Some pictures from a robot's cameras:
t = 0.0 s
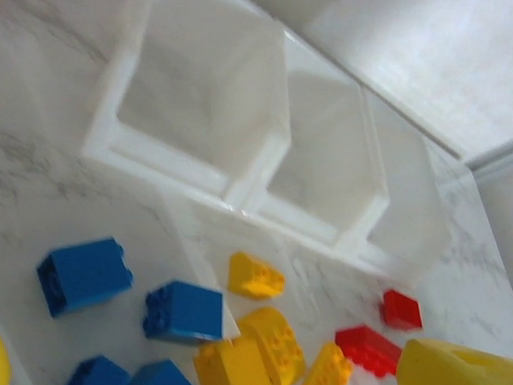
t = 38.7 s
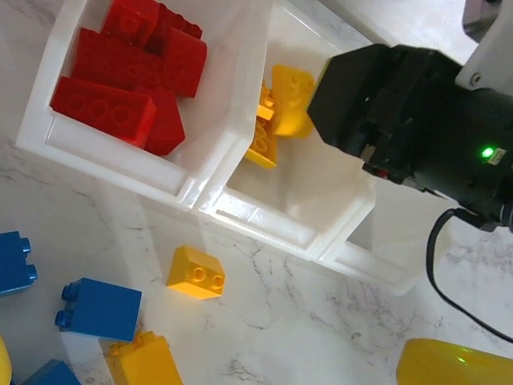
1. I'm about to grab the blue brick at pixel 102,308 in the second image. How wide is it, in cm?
3.1 centimeters
